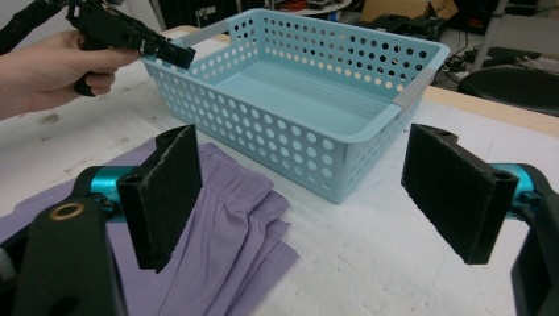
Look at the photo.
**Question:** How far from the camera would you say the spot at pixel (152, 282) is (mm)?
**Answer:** Depth: 212 mm.

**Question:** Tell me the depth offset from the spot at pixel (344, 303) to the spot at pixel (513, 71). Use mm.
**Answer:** Approximately 699 mm.

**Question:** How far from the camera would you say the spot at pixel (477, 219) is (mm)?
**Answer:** That's 75 mm.

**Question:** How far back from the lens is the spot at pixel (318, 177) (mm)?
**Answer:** Somewhere near 245 mm.

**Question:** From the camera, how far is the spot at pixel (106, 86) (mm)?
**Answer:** The camera is 332 mm from the spot at pixel (106, 86).

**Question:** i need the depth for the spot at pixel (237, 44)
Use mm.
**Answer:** It's about 432 mm away.

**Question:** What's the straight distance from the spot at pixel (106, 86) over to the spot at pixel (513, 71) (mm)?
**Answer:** Around 1114 mm, point to point.

